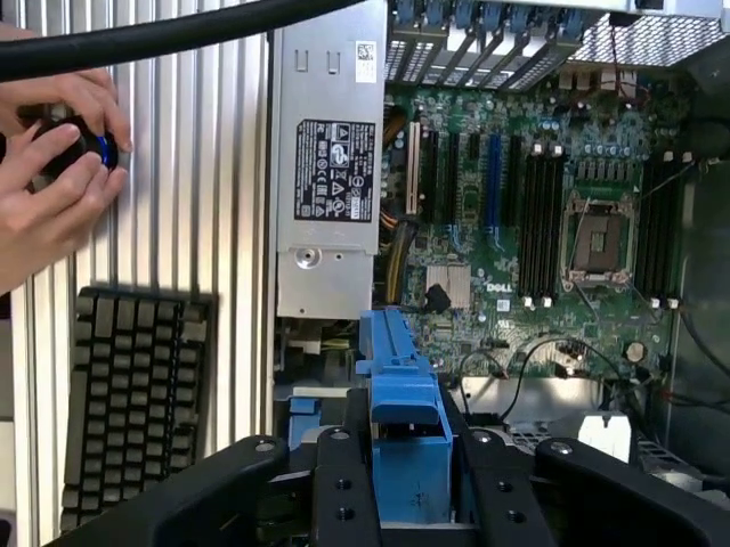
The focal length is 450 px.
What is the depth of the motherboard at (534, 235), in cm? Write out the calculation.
Real size ≈ 29.2 cm
Endpoints: (532, 375), (537, 89)
Size in pixels = sqrt((537 - 532)^2 + (375 - 89)^2) = 286 px
Distance from the camera = focal length * real size / size in pixels = 450 * 29.2 / 286 = 45.9 cm
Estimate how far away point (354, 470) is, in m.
0.093
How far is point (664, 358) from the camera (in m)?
0.477
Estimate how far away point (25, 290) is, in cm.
44.9
